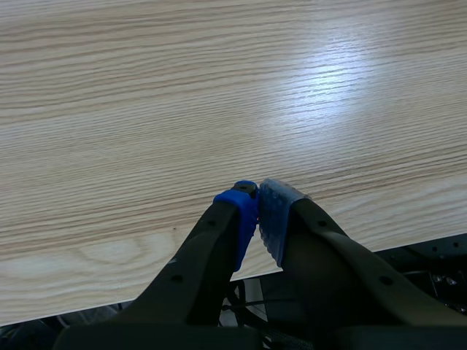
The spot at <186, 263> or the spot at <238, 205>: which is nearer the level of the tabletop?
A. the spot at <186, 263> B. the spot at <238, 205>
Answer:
B. the spot at <238, 205>
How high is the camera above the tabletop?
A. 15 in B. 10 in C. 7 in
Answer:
C. 7 in
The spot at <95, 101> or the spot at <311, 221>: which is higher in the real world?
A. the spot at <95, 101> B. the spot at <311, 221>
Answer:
B. the spot at <311, 221>
